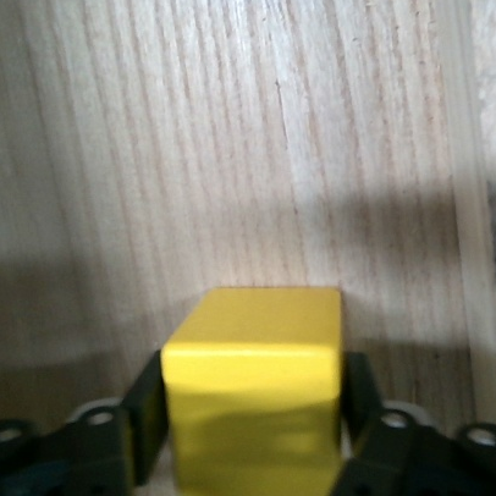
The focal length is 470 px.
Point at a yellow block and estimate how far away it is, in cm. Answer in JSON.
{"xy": [254, 361], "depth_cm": 12.8}
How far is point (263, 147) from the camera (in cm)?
16.9
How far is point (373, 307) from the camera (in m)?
0.174
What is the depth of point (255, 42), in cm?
16.3
